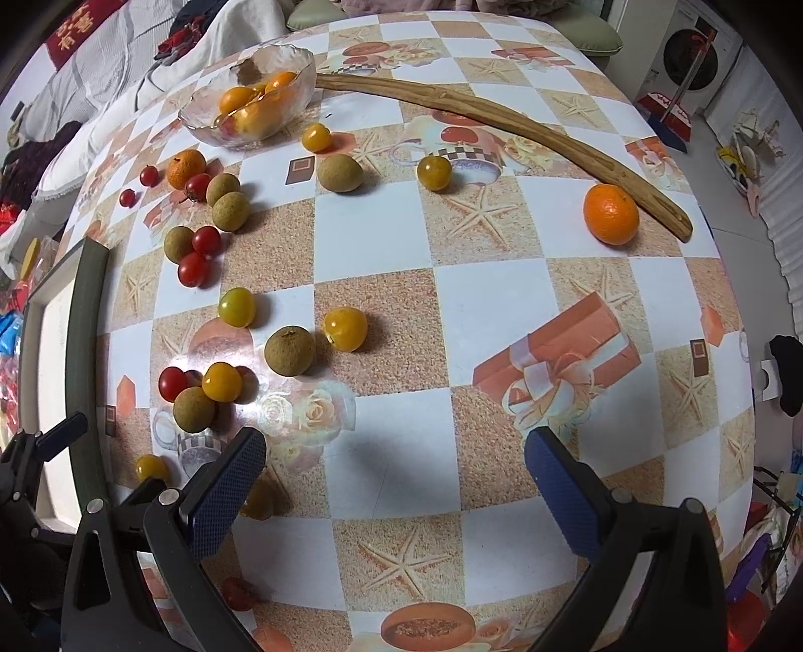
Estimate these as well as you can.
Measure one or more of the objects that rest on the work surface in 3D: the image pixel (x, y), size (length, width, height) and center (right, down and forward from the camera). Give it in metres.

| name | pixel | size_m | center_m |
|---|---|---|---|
| red cherry tomato | [172, 380] | [0.021, 0.016, 0.018] | [-0.135, 0.034, 0.148] |
| red cherry tomato | [192, 270] | [0.021, 0.018, 0.019] | [-0.131, -0.036, 0.166] |

